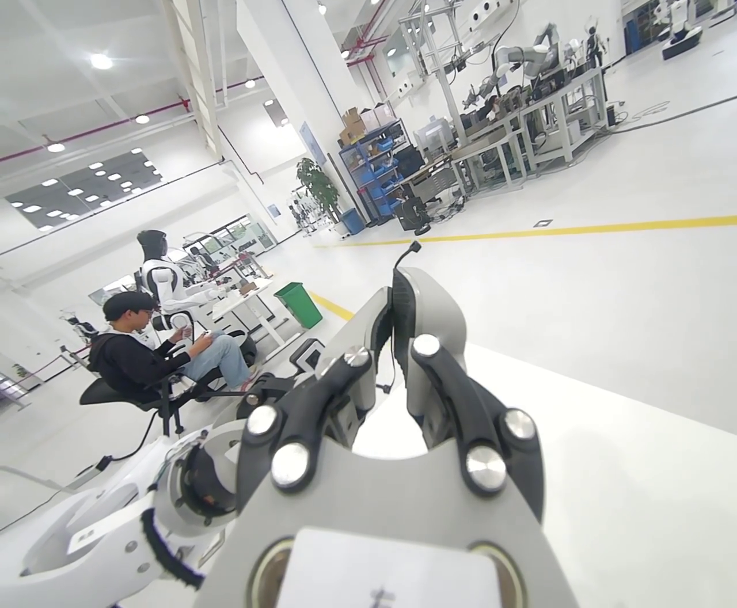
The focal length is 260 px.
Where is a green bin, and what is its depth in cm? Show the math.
Location: (292, 296)
Endpoints: (285, 286), (317, 322)
Apparent size = √((317 − 285)² + (322 − 286)²) = 48 px
Real size ≈ 48.3 cm
Depth = focal length × real size ÷ apparent size = 260 × 48.3 ÷ 48 = 261.6 cm
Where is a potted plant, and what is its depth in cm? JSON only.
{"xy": [318, 184], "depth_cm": 545.2}
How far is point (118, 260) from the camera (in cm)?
541.6
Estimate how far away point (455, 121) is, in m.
3.84
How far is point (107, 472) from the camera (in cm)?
207.3
